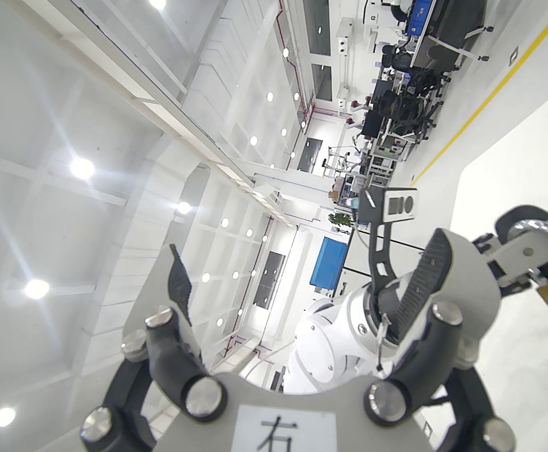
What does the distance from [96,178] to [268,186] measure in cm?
355.9

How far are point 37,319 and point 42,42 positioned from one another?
3.294 meters

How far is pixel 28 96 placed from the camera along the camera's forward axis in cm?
245.9

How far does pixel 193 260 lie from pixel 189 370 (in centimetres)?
592.1

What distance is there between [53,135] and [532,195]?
4.009m

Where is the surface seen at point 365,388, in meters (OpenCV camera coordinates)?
(0.027, 0.048, 0.070)

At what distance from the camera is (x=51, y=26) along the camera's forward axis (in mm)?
2079

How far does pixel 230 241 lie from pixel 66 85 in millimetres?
4636

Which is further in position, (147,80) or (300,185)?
(300,185)

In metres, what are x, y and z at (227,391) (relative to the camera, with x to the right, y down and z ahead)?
(-0.013, 0.048, 0.071)

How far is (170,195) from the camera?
470.3 centimetres

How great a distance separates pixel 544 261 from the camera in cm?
16.5

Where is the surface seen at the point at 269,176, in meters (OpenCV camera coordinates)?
(-0.067, -1.196, 5.921)

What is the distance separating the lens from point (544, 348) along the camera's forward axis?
0.887ft

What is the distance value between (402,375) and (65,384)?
219.00 inches

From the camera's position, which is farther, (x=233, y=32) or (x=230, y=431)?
(x=233, y=32)

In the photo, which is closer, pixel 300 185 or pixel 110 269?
pixel 110 269

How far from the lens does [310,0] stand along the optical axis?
5.340m

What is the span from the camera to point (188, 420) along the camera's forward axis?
2.62 inches

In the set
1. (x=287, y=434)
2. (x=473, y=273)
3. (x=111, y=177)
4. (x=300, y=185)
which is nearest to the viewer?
(x=287, y=434)

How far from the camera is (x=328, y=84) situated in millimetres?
7342

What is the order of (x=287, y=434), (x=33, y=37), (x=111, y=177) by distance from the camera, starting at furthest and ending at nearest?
(x=111, y=177) → (x=33, y=37) → (x=287, y=434)

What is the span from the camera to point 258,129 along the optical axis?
6.510 meters
